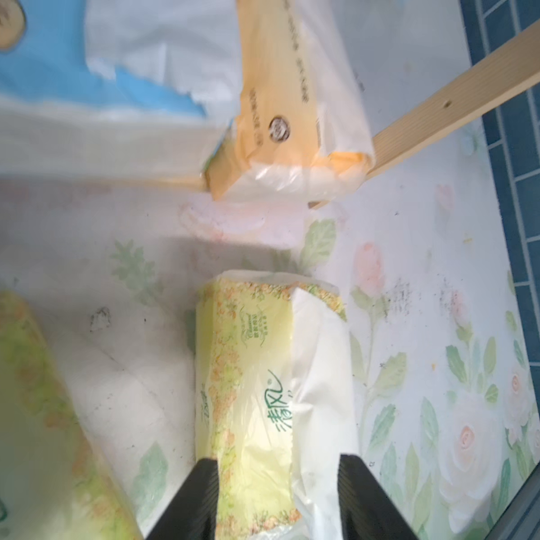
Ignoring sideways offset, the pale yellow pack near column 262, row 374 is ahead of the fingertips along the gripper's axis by 5.5 cm.
